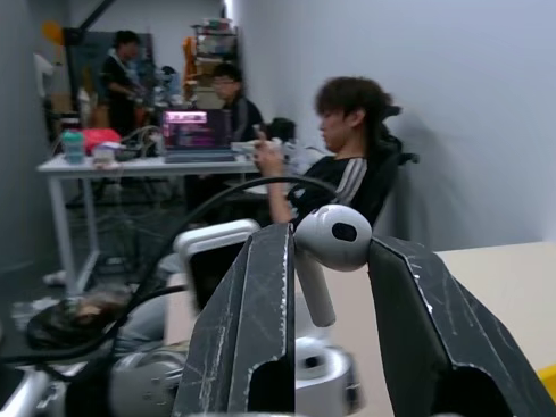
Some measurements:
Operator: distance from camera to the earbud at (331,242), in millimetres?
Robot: Roughly 101 mm.
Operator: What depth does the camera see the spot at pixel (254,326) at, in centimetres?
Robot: Roughly 6.3 cm.
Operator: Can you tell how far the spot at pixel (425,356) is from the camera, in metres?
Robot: Roughly 0.064 m.
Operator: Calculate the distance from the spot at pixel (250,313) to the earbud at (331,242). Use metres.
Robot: Roughly 0.040 m.
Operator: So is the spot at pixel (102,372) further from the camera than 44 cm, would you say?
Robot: No.
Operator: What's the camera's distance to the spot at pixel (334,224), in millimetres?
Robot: Roughly 103 mm.
